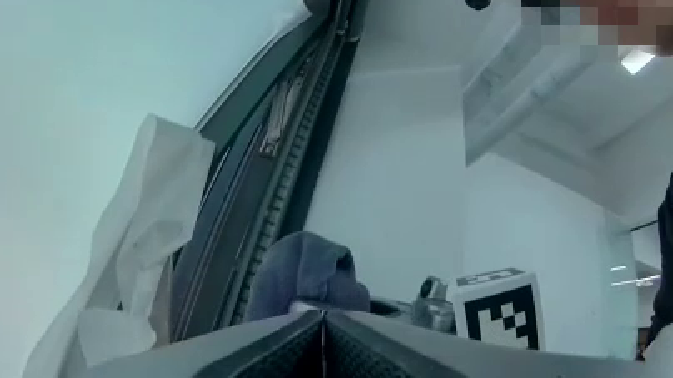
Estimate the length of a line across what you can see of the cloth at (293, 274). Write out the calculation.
True size: about 9.2 cm
Endpoints: (254, 278), (355, 270)
Size in pixels = sqrt((355 - 254)^2 + (278 - 270)^2) = 101 px
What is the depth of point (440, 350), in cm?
6.8
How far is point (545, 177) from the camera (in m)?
1.848
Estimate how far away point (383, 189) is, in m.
0.386
